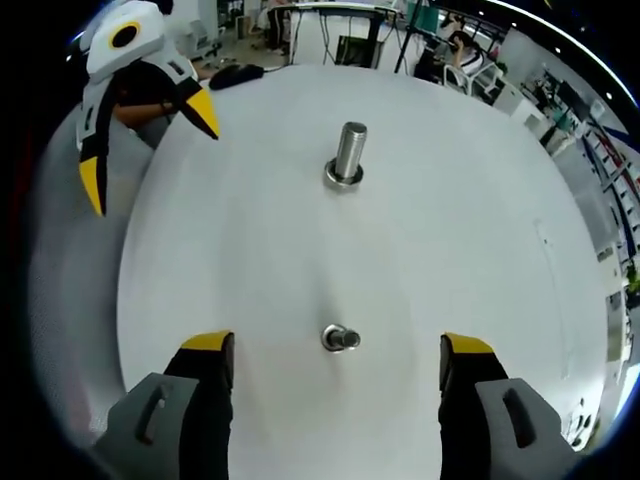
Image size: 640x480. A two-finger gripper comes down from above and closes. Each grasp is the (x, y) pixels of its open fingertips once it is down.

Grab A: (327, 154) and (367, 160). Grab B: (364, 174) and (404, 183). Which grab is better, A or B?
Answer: A

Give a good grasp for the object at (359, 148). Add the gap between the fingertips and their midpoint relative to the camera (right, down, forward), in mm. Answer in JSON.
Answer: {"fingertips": [[324, 152], [371, 163]], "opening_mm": 41, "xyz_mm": [18, -73, 168]}

